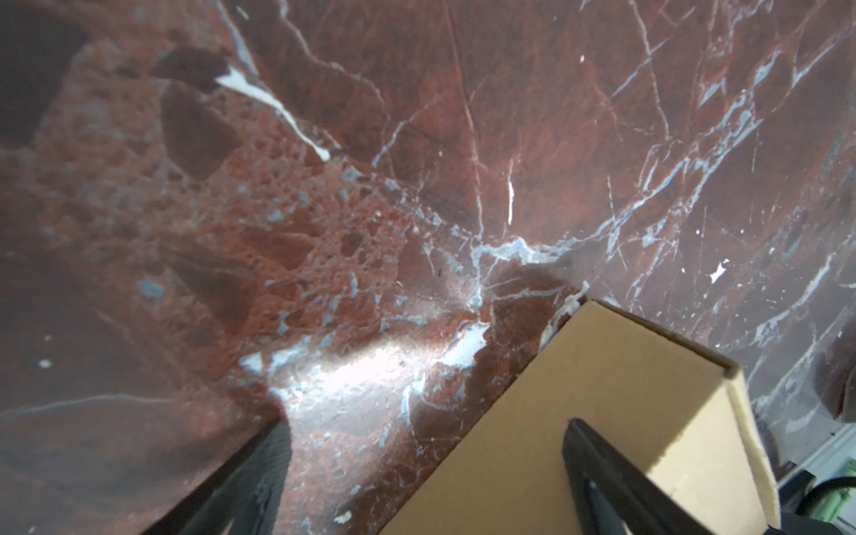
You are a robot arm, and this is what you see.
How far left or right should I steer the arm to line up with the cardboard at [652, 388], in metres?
Right 0.074 metres.
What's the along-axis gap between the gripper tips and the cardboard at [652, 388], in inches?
Roughly 0.3 inches.
